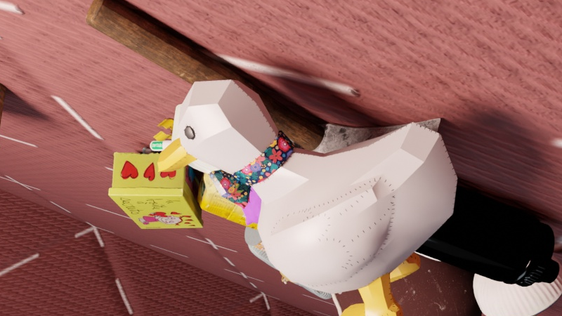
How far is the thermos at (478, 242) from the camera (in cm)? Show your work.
Opposite edges: (439, 227), (558, 272)
Actual size across the line of sight ≈ 14.5 cm
Apparent size = √((558 − 439)² + (272 − 227)²) = 127 px
Focal length ≈ 640 px
Depth = focal length × actual size ÷ apparent size = 640 × 14.5 ÷ 127 = 73.1 cm
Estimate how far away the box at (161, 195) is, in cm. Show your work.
Opposite edges: (108, 190), (195, 190)
Actual size across the line of sight ≈ 14.8 cm
Apparent size = 195 − 108 = 87 px
Depth = focal length × actual size ÷ apparent size = 640 × 14.8 ÷ 87 = 108.9 cm
